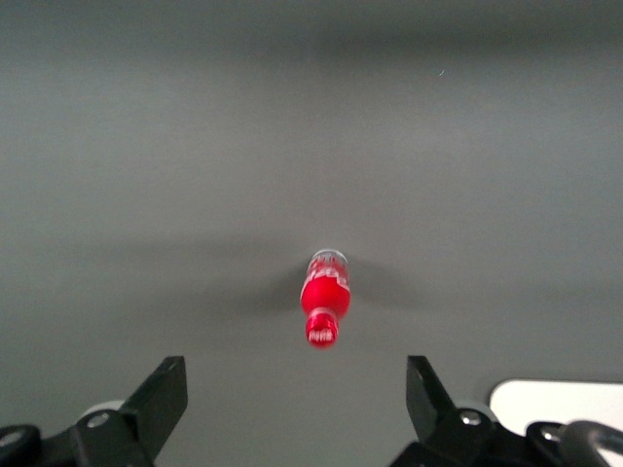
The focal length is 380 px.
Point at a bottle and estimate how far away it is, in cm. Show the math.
Position in the image: (325, 294)
Edge pixels: (301, 298), (349, 298)
Size in pixels = 349 - 301 = 48 px
Actual size ≈ 4.9 cm
Distance from the camera = focal length * actual size / size in pixels = 380 * 4.9 / 48 = 38.8 cm
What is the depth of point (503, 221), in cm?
46.4
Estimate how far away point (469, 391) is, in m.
0.512
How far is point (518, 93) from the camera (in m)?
0.434
